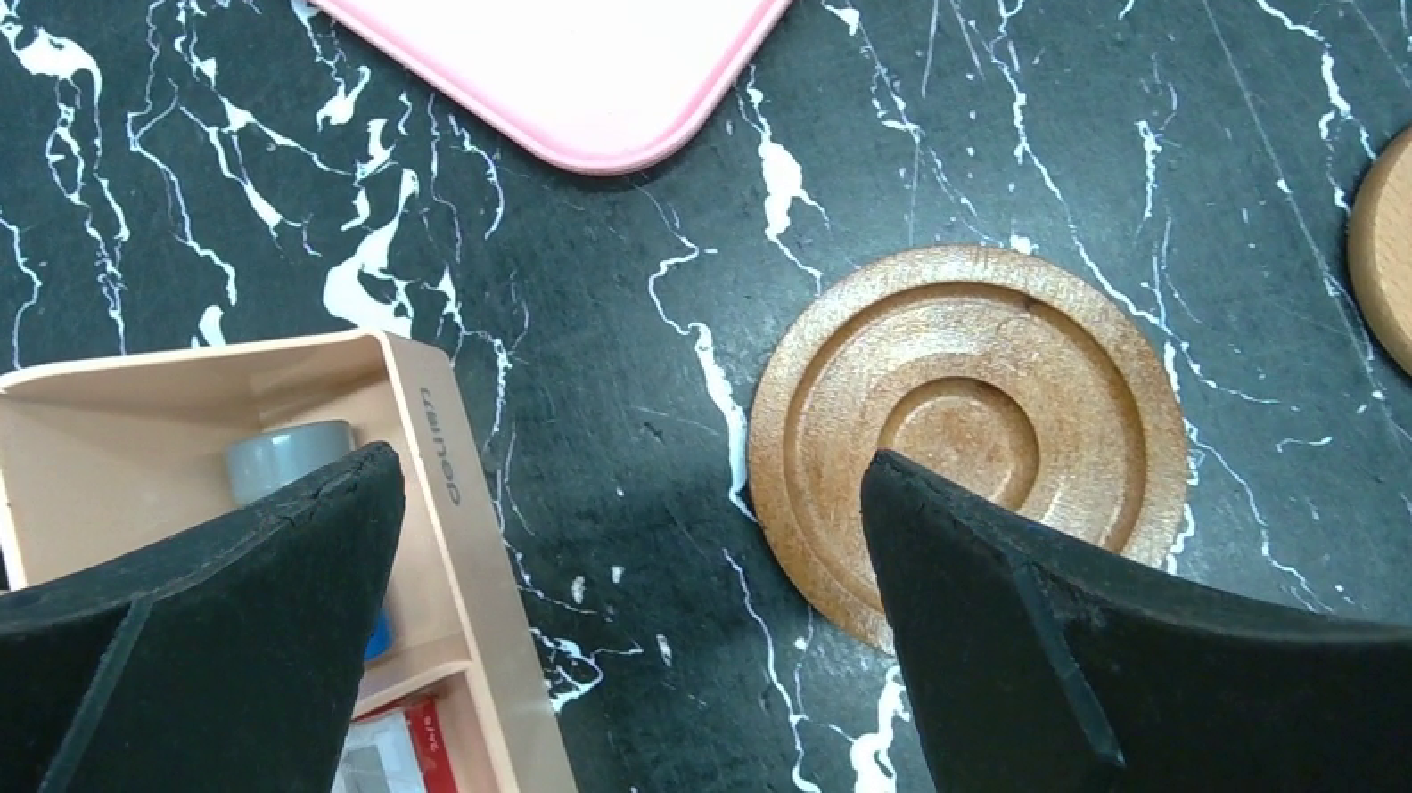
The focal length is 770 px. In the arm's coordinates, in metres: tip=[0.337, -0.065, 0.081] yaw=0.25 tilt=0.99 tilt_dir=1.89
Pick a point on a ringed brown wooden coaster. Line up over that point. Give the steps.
Ringed brown wooden coaster: at (963, 360)
Spot straight below the gripper: (658, 463)
Gap right in the picture ≈ 0.081 m
Gap up in the picture ≈ 0.027 m
Picture right, in the arm's axes = (cos(yaw), sin(yaw)) = (cos(0.25), sin(0.25)) = (0.969, 0.247)
Picture up, in the arm's axes = (-sin(yaw), cos(yaw)) = (-0.247, 0.969)
Move = gap right × picture right + gap up × picture up = 0.081 × (0.969, 0.247) + 0.027 × (-0.247, 0.969) = (0.072, 0.046) m
Goal = tip + move = (0.337, -0.065) + (0.072, 0.046) = (0.409, -0.019) m
Distance to move = √(0.072² + 0.046²) = 0.085 m
Lined up already (within 0.02 m)? 0.085 ≥ 0.02, so no
